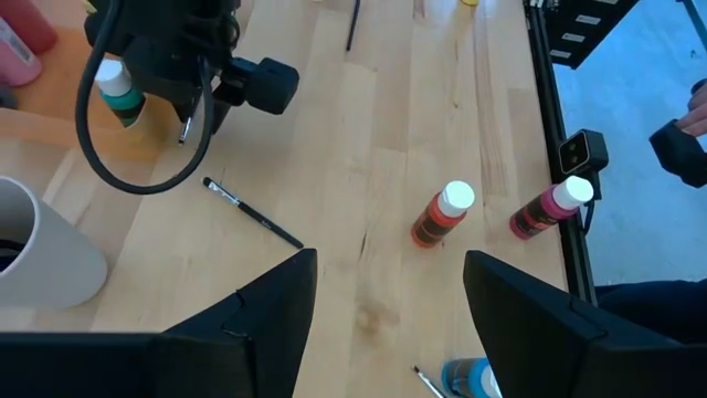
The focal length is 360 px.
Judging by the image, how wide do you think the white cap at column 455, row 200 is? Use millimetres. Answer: 33 mm.
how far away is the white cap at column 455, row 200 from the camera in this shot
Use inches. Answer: 12.1 in.
